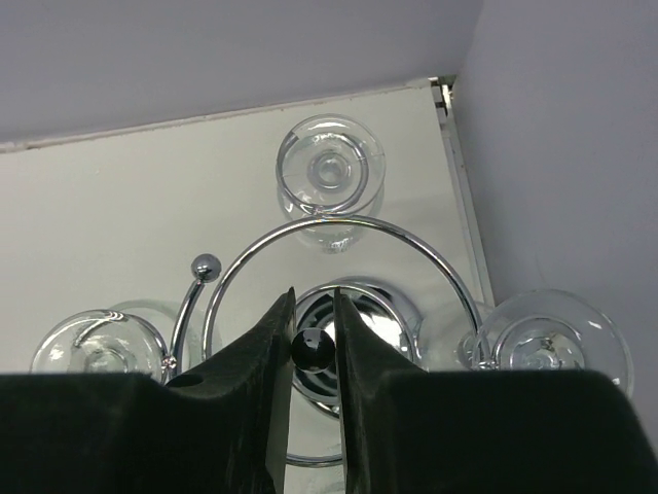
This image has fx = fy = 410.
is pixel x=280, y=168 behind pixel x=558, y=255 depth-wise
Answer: No.
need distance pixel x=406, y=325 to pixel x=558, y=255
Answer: 6 inches.
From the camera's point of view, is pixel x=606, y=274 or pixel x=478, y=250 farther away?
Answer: Pixel x=478, y=250.
